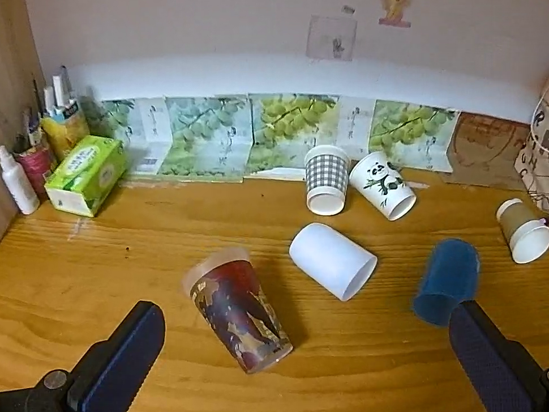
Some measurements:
true width of the panda cup seen at [376, 180]:
58 mm
distance the panda cup seen at [376, 180] to the white cup seen at [326, 257]:
150 mm
camera depth of the patterned cup seen at [326, 162]:
485 mm
